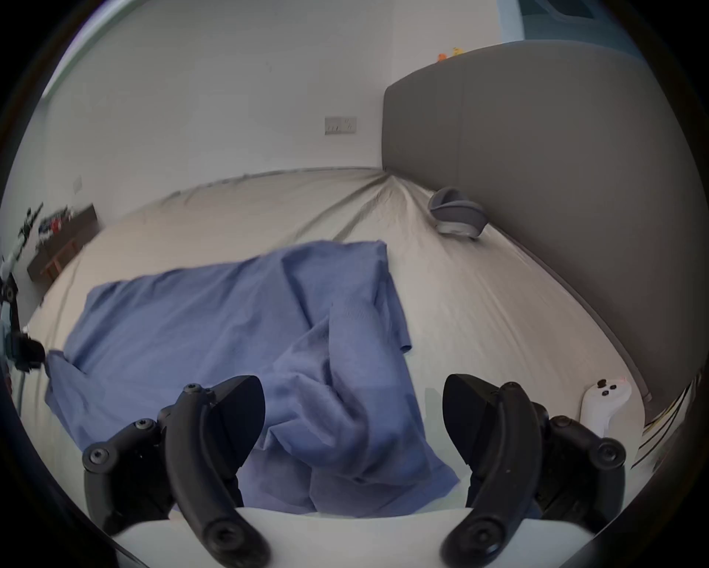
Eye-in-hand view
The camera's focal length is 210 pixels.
- camera to the point at (192, 253) distance pls
Use m. Format: JSON
- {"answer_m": 0.340}
- Distance from camera to the point at (481, 128): does it exceed 0.9m? Format: JSON
- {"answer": false}
- Tell me how far into the scene the point at (324, 179) sits, measured from the camera. Use m. Format: JSON
- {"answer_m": 0.801}
- Compare the depth of the point at (191, 211) and the point at (387, 291). Which is farther? Format: JSON
- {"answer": "point at (191, 211)"}
- Which is farther away in this picture, the point at (519, 279) or the point at (526, 332)? Format: JSON
- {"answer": "point at (519, 279)"}
- Taking depth into account, what's the distance between the point at (191, 211) and the point at (519, 279) (m)? Format: JSON
- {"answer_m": 0.950}
